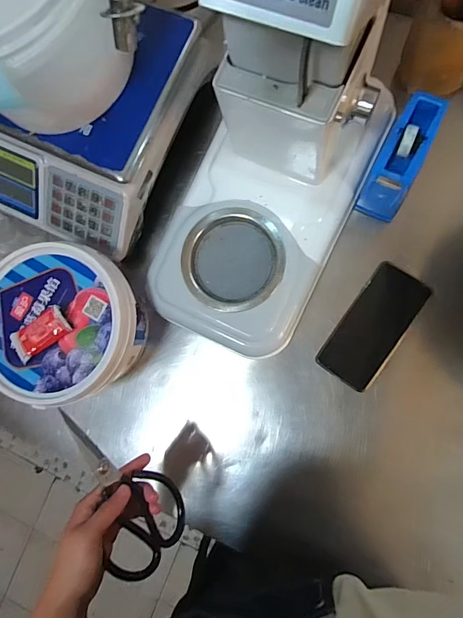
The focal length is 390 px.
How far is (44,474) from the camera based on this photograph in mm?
1362

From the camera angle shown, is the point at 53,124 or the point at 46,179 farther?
the point at 46,179

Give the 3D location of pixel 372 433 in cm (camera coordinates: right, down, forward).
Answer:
(18.9, 16.7, 52.6)

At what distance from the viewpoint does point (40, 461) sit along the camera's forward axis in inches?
53.92

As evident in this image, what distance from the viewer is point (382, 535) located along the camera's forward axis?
1.678 ft

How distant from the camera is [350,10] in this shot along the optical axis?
0.278 meters

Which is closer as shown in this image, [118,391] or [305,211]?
[305,211]

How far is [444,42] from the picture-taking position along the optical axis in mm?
445

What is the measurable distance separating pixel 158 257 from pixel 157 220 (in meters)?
0.079

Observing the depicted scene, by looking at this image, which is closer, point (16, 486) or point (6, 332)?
point (6, 332)

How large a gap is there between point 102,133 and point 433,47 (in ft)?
1.340

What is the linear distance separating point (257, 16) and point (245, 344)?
356 millimetres

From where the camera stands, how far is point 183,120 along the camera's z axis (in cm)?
54.9

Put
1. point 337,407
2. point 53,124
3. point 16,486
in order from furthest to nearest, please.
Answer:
point 16,486, point 337,407, point 53,124

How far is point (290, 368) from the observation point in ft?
1.788

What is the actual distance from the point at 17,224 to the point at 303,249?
1.476ft

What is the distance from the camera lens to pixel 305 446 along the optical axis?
534mm

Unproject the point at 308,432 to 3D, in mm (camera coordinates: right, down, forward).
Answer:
(106, 169, 536)

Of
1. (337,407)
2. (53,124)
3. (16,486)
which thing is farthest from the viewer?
(16,486)

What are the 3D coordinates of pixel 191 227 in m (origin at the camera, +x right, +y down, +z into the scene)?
(-0.055, -0.112, 0.539)

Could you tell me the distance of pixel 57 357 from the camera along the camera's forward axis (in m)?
0.482

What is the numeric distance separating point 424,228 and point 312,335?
0.413 m

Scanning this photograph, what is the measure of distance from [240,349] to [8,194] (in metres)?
0.408
